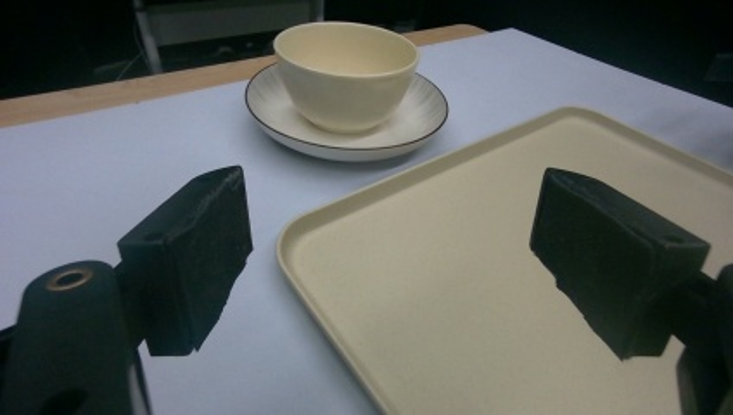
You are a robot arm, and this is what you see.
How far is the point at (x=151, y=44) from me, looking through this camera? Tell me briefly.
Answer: Roughly 144.6cm from the viewpoint.
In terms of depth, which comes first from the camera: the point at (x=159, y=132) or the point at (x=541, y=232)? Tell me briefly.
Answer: The point at (x=541, y=232), by the look of it.
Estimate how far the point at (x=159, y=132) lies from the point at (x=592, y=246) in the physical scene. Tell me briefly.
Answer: approx 34.1cm
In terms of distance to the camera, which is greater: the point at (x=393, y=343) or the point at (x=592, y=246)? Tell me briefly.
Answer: the point at (x=393, y=343)
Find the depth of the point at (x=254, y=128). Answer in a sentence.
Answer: I'd say 34.2cm.
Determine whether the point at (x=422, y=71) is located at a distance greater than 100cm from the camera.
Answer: Nope
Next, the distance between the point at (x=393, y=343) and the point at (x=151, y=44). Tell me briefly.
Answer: Roughly 166.8cm.
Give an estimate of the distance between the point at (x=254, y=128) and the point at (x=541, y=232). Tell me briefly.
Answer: 29.6cm or so.
